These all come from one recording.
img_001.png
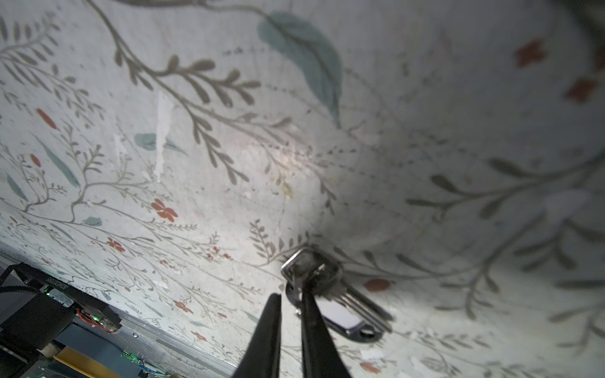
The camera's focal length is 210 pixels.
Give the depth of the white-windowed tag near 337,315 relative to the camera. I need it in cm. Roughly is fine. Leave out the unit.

10

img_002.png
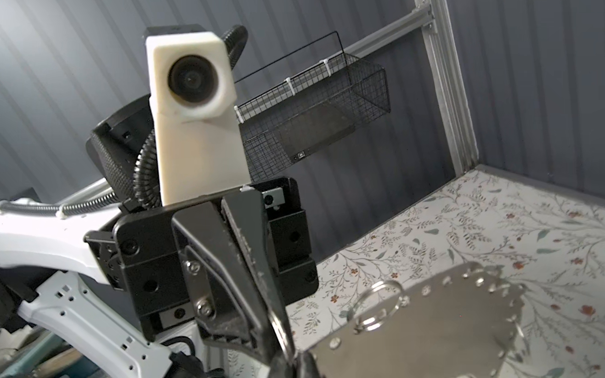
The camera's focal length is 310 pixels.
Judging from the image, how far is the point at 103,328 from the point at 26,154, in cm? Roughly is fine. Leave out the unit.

40

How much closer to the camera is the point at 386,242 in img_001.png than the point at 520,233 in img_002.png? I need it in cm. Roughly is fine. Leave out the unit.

50

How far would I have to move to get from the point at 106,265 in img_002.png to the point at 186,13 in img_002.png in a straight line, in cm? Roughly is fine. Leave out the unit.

50

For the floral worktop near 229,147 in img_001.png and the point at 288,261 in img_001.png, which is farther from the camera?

point at 288,261 in img_001.png

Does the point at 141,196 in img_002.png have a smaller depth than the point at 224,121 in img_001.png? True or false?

False.

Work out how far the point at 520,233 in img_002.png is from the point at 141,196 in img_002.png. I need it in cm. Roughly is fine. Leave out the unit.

62

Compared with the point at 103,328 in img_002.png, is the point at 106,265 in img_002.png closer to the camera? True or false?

True.

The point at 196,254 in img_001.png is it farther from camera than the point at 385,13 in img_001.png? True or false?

True.

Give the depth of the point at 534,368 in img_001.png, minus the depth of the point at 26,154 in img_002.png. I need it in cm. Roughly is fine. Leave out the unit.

-50

